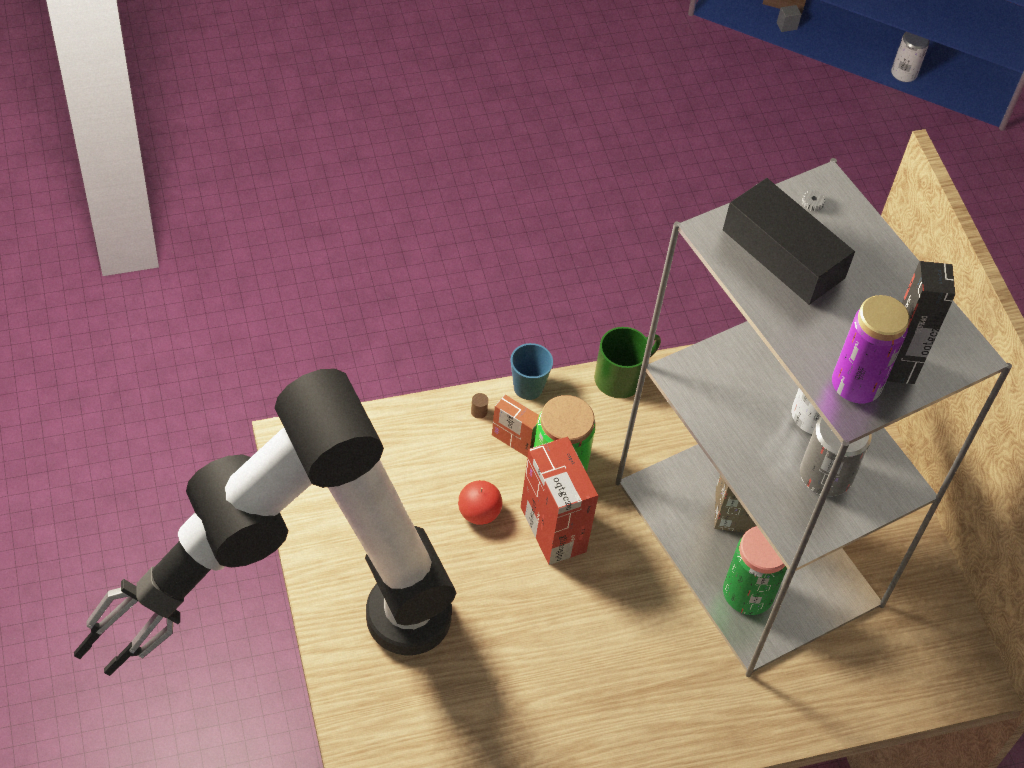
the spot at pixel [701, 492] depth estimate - 8.9 ft
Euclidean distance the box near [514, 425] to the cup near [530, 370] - 0.5 ft
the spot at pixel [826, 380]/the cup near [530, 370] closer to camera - the spot at pixel [826, 380]
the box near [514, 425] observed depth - 8.8 ft
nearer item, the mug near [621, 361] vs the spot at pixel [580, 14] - the mug near [621, 361]
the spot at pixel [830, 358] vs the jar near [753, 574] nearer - the spot at pixel [830, 358]
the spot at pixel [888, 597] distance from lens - 8.5 ft
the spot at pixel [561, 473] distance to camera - 8.3 ft
